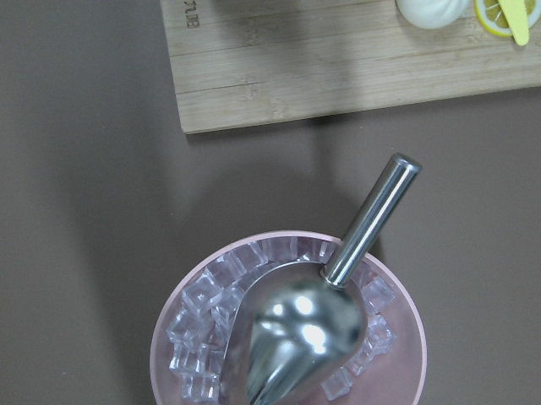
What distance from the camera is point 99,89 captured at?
34.2cm

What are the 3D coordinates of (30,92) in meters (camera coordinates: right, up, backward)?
(-0.212, 0.096, -0.341)

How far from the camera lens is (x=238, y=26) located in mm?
325

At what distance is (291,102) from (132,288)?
22.6cm

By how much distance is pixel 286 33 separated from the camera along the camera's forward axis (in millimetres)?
327

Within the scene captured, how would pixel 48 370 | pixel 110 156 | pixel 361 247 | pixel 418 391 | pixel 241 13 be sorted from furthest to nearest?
1. pixel 48 370
2. pixel 110 156
3. pixel 241 13
4. pixel 418 391
5. pixel 361 247

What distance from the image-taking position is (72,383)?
378 mm

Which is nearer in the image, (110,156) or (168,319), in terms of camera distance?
(168,319)

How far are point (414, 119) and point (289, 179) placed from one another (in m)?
0.125

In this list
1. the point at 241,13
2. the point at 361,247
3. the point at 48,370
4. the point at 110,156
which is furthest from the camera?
the point at 48,370

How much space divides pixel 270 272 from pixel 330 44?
19.7 centimetres

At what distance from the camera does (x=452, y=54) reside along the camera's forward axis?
33.3 centimetres

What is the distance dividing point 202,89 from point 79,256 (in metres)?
0.191

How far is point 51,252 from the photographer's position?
1.184 ft

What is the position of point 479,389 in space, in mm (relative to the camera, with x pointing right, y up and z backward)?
(207, -188, -388)

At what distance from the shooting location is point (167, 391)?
0.293m

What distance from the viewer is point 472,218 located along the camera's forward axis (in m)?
0.366

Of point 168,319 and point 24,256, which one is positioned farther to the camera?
point 24,256

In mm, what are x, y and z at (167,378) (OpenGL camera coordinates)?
(-79, -135, -297)

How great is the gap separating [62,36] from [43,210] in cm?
15.4

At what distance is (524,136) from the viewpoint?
357mm

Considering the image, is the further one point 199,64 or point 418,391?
point 199,64

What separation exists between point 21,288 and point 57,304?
3.6cm
